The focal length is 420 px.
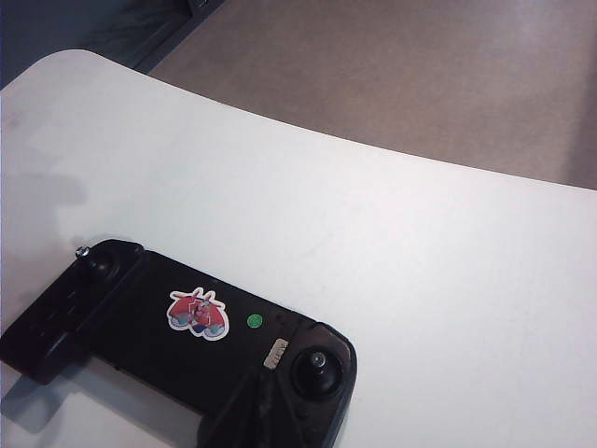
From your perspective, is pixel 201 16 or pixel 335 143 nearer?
pixel 335 143

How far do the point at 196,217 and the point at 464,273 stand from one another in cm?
21.9

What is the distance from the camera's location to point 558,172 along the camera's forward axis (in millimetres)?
1261

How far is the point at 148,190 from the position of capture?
381 mm

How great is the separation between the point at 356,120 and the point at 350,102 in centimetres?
9.8

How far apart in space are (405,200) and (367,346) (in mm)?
130

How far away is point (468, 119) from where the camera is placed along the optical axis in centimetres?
141.7

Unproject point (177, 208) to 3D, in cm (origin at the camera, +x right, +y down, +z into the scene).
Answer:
(-10.9, -1.2, 36.7)

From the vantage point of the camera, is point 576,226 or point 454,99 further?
point 454,99

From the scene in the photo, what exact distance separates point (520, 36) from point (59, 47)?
1.659 m

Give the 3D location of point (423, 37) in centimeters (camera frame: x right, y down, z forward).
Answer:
(47.1, -73.1, 168.6)

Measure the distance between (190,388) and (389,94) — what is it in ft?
4.701

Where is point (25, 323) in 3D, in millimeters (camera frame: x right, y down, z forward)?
(-177, 64, 271)

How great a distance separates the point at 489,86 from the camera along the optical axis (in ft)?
4.907

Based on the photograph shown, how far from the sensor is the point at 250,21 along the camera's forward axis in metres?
1.848

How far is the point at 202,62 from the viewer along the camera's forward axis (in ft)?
5.627

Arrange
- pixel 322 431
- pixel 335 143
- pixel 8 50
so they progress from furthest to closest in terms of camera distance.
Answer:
pixel 8 50
pixel 335 143
pixel 322 431

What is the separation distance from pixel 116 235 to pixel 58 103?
0.203 m

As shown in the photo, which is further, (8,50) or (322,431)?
(8,50)

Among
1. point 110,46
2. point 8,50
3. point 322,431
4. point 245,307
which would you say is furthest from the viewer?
point 110,46

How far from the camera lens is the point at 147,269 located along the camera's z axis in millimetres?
306

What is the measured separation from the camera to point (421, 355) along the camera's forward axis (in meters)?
0.285

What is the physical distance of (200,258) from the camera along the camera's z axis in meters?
0.339
